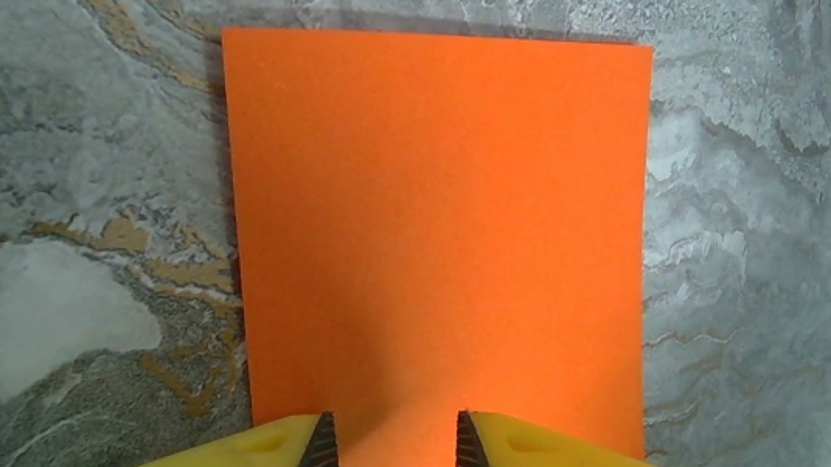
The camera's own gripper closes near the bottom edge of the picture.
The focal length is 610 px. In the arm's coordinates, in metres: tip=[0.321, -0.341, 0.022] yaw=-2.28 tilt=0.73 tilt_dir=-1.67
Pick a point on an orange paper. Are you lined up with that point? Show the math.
Orange paper: at (441, 188)
Where the gripper would land if it went straight down: (367, 430)
Gap right in the picture: about 0.013 m
Gap up in the picture: about 0.039 m
Picture right, in the arm's axes = (cos(yaw), sin(yaw)) = (cos(-2.28), sin(-2.28)) = (-0.651, -0.759)
Picture up, in the arm's axes = (-sin(yaw), cos(yaw)) = (0.759, -0.651)
Move = gap right * picture right + gap up * picture up = 0.013 * (-0.651, -0.759) + 0.039 * (0.759, -0.651) = (0.021, -0.035) m
New position = tip + move = (0.321, -0.341) + (0.021, -0.035) = (0.342, -0.376) m
Distance to move = sqrt(0.021^2 + (-0.035)^2) = 0.041 m
Lined up (within 0.02 m)? 0.041 >= 0.02, so no
